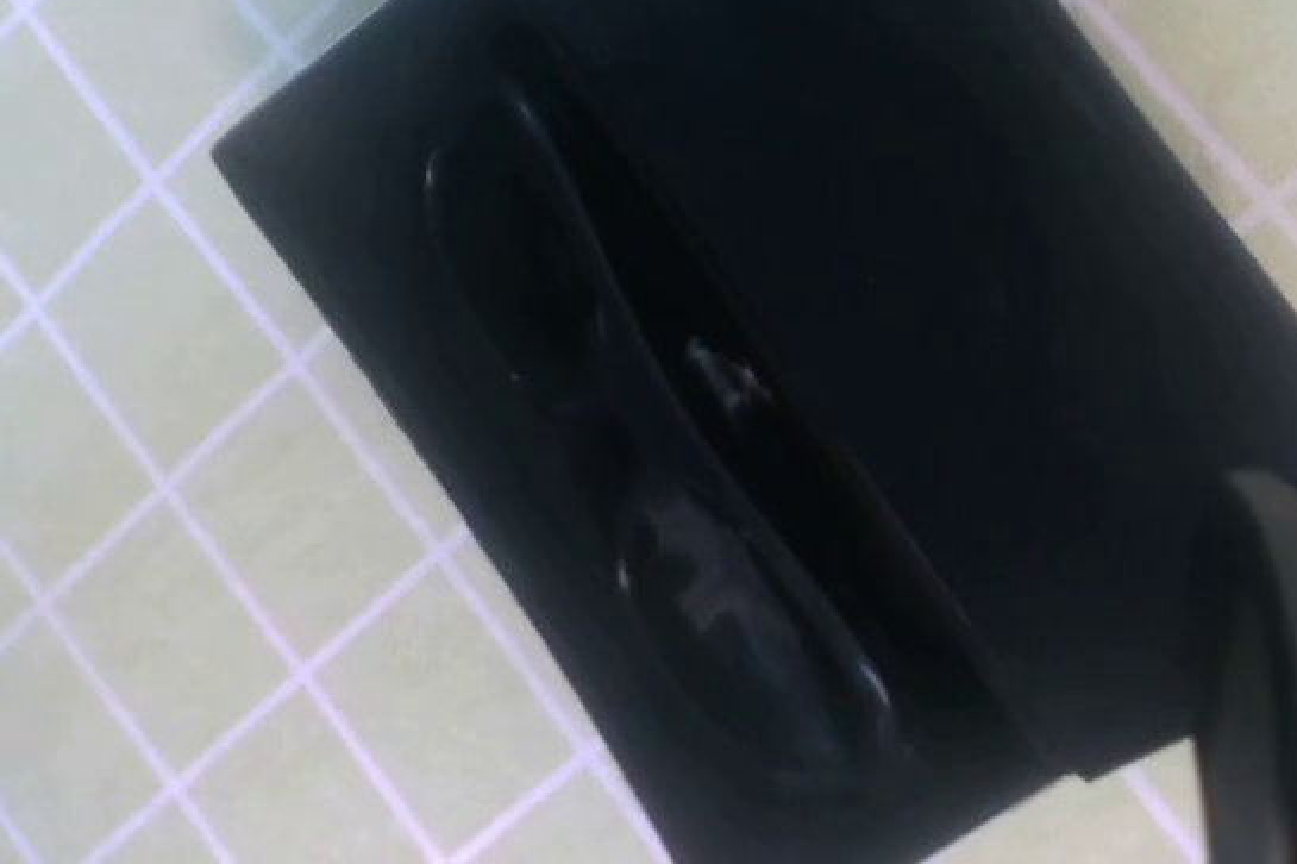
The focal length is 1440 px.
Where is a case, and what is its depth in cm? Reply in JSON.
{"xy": [976, 198], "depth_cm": 21.3}
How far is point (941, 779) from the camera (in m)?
0.223
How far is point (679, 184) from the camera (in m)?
0.231
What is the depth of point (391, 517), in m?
0.284
